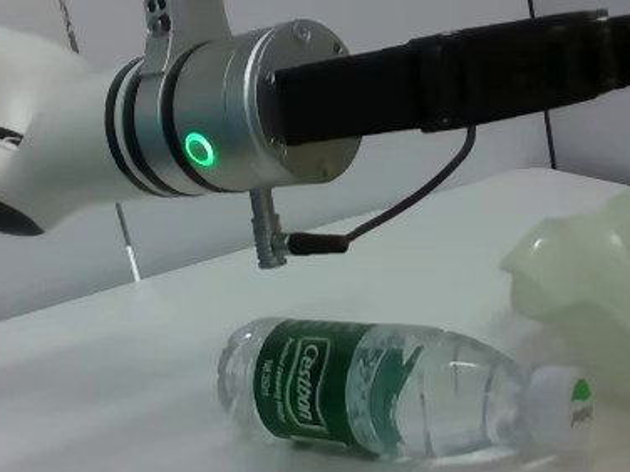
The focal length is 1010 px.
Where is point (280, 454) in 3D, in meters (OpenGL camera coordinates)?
(-0.017, -0.108, -0.501)

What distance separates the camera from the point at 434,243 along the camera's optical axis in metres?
0.788

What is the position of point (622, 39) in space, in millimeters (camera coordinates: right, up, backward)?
(88, 56, -294)

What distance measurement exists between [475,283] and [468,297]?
25 millimetres

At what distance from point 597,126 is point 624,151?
38 mm

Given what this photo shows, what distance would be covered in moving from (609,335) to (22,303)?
54.2cm

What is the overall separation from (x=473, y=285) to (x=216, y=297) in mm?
203

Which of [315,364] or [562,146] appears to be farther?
[562,146]

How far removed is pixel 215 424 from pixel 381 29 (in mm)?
456

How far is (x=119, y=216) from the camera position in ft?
2.825

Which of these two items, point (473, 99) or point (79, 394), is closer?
point (473, 99)

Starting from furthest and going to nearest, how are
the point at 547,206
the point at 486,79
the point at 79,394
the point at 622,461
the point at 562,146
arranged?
1. the point at 562,146
2. the point at 547,206
3. the point at 79,394
4. the point at 622,461
5. the point at 486,79

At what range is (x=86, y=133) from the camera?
40.4 cm

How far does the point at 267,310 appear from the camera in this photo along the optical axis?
71.8 centimetres

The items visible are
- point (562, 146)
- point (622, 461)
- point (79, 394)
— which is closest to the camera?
point (622, 461)

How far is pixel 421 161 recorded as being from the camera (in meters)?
0.933

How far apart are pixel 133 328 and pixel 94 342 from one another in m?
0.030

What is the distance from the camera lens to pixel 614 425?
0.463 meters

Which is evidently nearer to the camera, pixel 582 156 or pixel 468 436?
pixel 468 436

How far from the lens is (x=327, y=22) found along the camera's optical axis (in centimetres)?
87.5

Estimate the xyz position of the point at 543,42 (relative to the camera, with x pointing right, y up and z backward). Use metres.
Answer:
(0.064, 0.055, -0.290)

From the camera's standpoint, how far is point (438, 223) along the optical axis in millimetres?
843

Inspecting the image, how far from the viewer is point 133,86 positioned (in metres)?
0.383
